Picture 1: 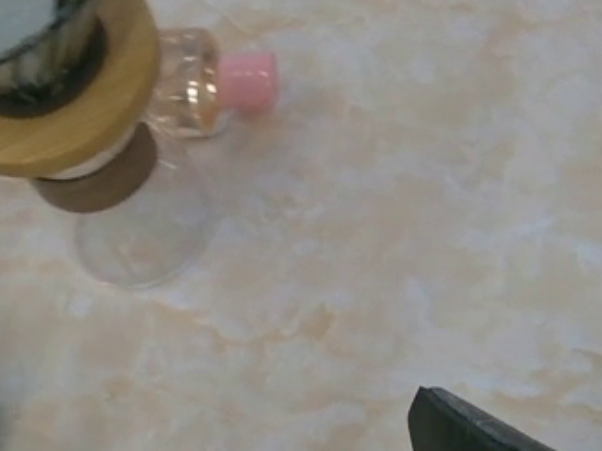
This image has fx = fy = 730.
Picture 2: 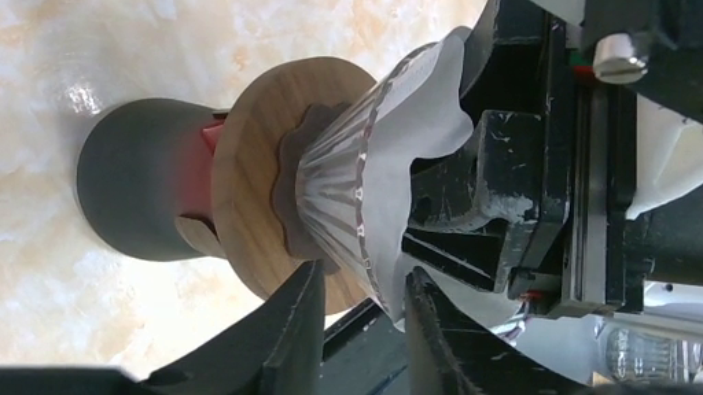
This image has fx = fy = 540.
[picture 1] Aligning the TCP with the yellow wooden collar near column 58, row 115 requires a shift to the left.
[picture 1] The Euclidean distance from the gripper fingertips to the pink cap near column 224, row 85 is 293 mm.
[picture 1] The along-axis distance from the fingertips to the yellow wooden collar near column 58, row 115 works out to 157 mm.
